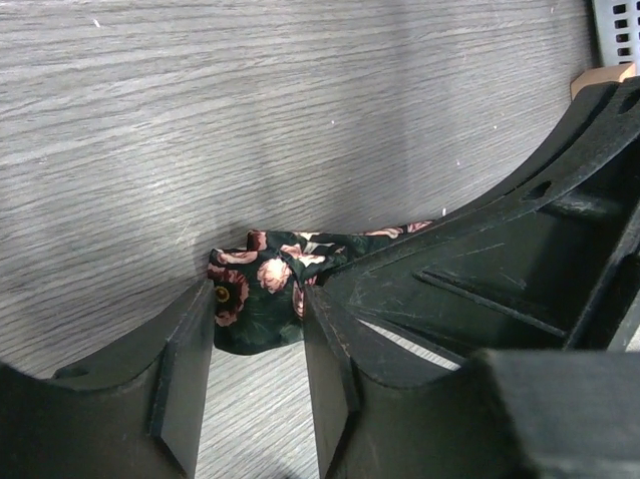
How much more forward travel do the fingers need to be level with the white basket at x=637, y=40 (inches)? Round it.
Answer: 8 inches
Side of the white basket at x=637, y=40 with respect to the end effector: left or right?
Answer: right
Say whether the fabric at x=259, y=273 is less than 0.7 inches from the pincer tips. Yes or no?
Answer: yes
